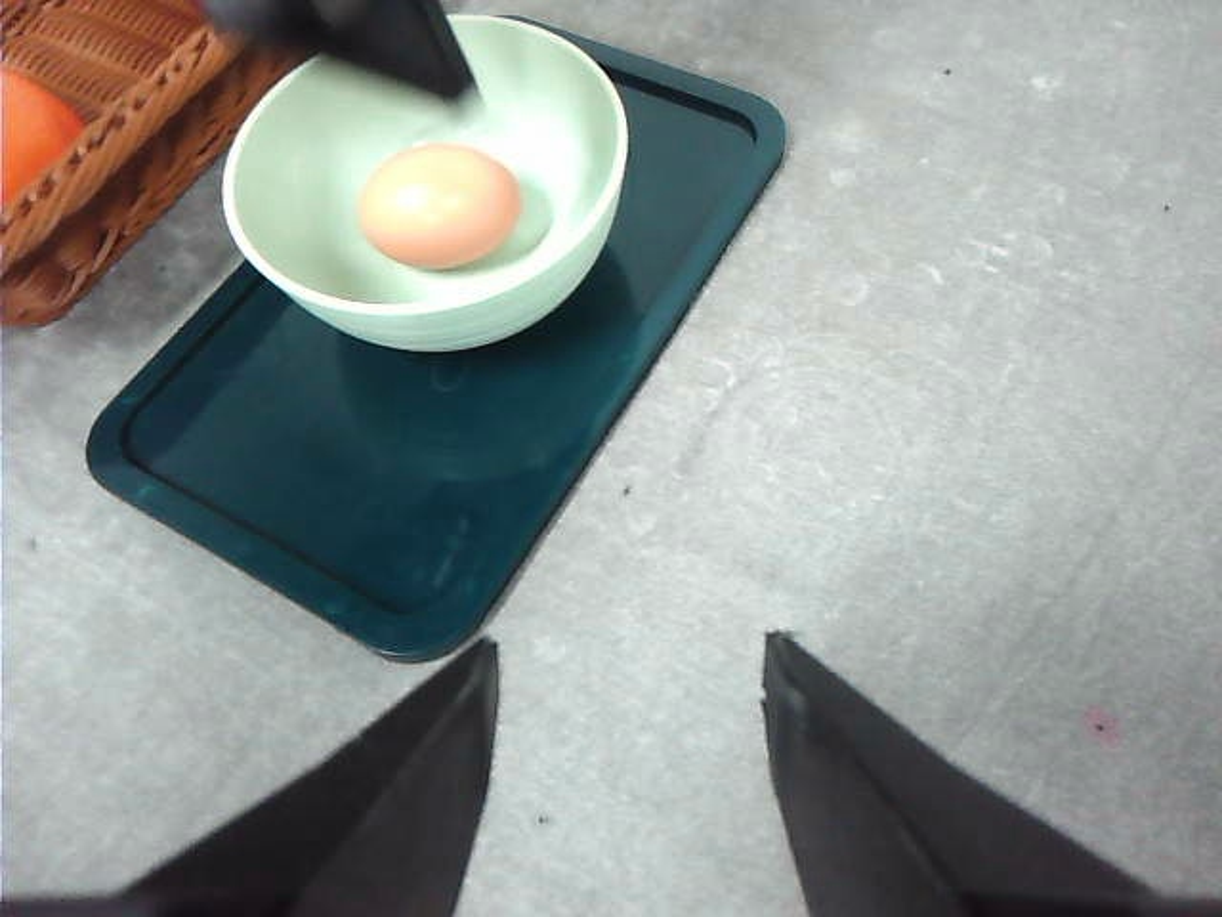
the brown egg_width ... 6 cm
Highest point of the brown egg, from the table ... 5 cm
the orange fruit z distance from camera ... 32 cm
